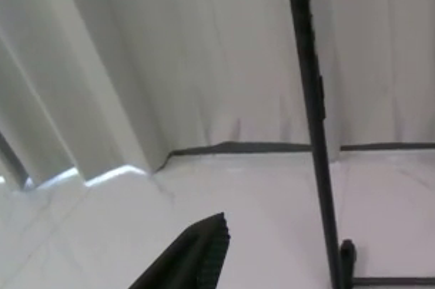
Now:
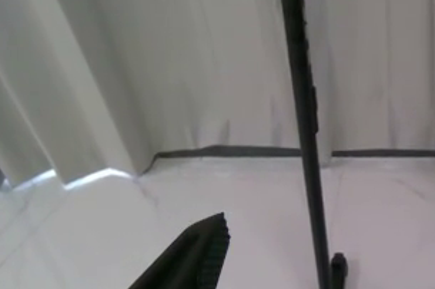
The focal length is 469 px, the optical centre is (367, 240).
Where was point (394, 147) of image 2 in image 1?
[400, 140]
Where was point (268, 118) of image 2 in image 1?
[278, 115]
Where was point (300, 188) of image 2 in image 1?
[309, 181]
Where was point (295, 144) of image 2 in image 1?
[304, 138]
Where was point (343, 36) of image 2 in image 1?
[347, 33]
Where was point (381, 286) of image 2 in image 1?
[389, 270]
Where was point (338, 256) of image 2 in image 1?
[347, 243]
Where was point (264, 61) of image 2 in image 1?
[273, 60]
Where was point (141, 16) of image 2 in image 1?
[155, 19]
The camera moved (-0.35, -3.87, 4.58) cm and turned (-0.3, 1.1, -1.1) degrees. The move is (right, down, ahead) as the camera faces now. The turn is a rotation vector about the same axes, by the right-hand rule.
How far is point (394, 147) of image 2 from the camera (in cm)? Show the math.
Same point in image 1: (400, 140)
Lens distortion: small
Without the rotation = (400, 140) rotated by (0.3, -1.1, 1.1) degrees = (393, 138)
Shift in y = 138 - 147 = -9 px, too small to triangulate
Depth ≈ 146.3 cm
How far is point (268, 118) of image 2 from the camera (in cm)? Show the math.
Same point in image 1: (278, 115)
Lens distortion: small
Without the rotation = (278, 115) rotated by (0.3, -1.1, 1.1) degrees = (271, 110)
Shift in y = 110 - 118 = -8 px, too small to triangulate
Depth ≈ 143.1 cm
